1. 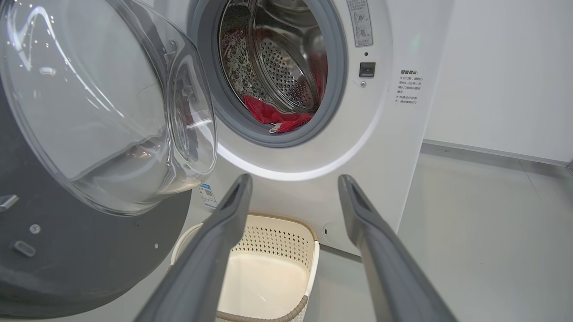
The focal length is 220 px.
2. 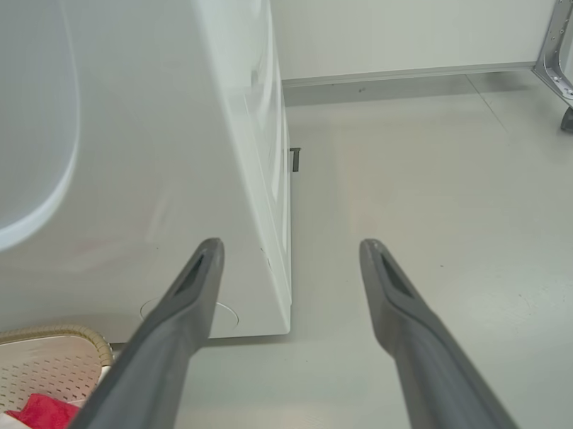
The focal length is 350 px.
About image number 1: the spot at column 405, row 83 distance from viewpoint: 29.4 centimetres
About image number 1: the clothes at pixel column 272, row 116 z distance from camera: 57.1 centimetres
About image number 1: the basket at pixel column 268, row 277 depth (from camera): 53.1 centimetres
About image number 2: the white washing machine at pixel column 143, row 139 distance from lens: 22.3 centimetres
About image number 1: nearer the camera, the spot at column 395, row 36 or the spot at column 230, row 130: the spot at column 395, row 36
